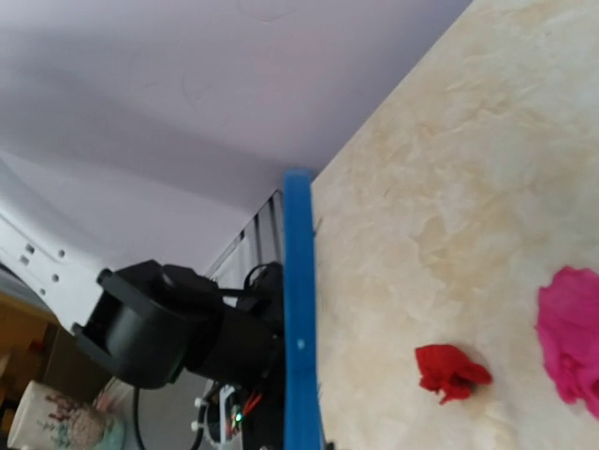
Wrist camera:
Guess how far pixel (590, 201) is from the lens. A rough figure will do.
approximately 9 inches
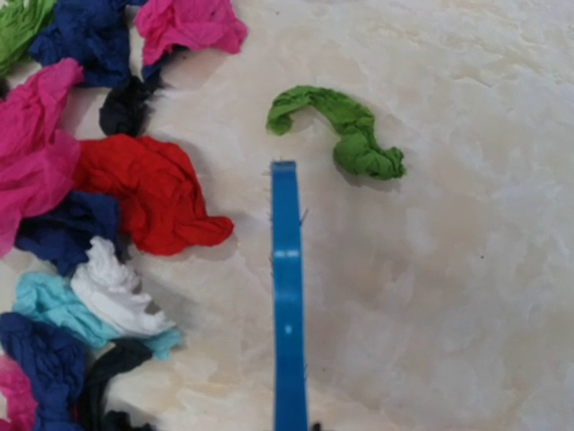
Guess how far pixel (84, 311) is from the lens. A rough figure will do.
approximately 8 inches
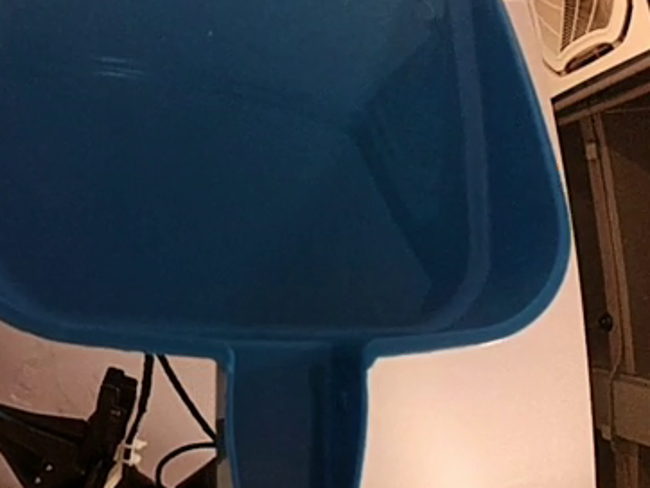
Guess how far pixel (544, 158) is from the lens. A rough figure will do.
approximately 5 inches
